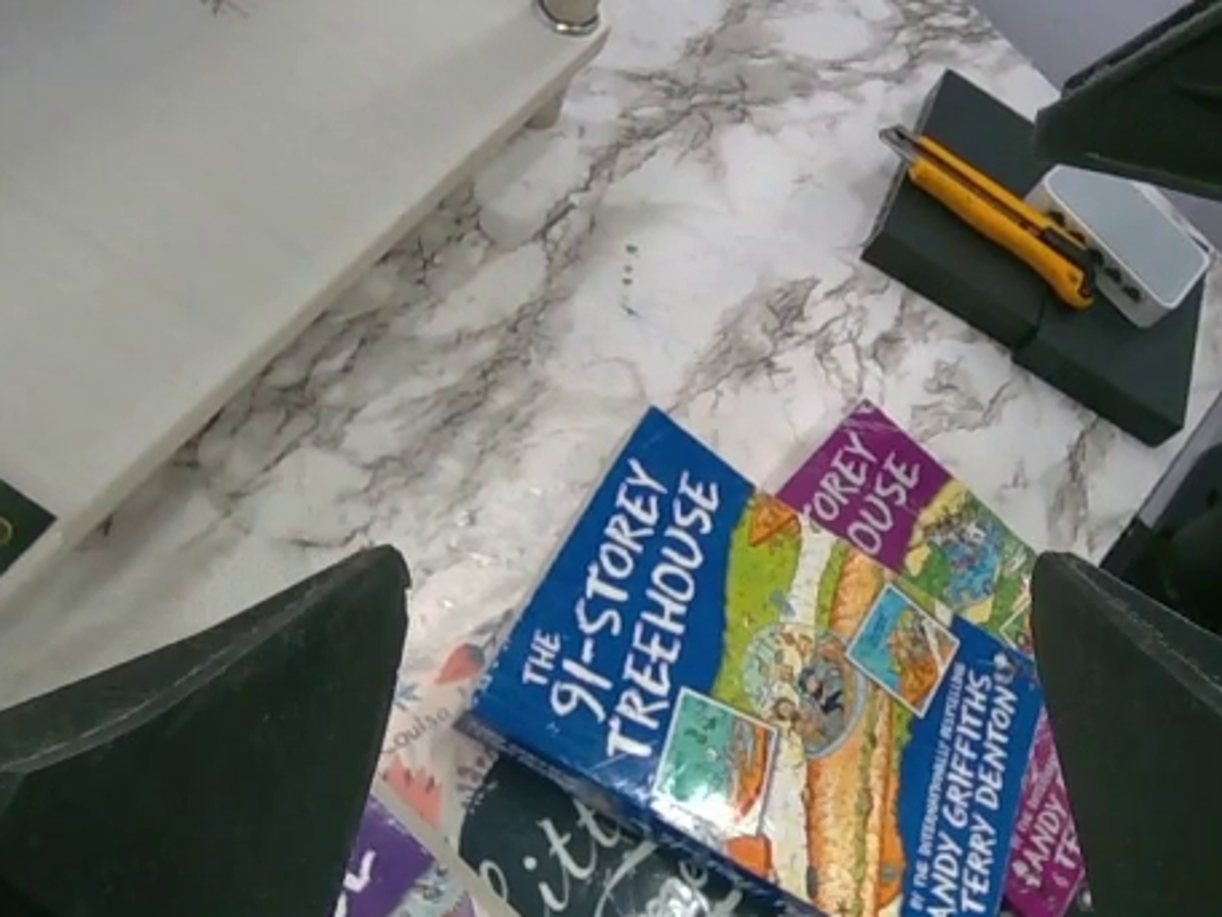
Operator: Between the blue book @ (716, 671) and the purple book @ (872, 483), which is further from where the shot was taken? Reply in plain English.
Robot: In this photo, of the purple book @ (872, 483) and the blue book @ (716, 671), the more distant one is the purple book.
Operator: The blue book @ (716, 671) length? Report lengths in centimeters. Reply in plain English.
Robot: The object referred to as the blue book @ (716, 671) is roughly 19.6cm long.
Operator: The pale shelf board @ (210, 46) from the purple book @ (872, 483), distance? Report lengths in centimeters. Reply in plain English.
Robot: The estimated distance from the purple book @ (872, 483) to the pale shelf board @ (210, 46) is 31.5cm.
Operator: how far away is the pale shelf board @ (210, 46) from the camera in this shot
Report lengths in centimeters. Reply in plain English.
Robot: Relative to the camera, the pale shelf board @ (210, 46) sits at a depth of 39.0cm.
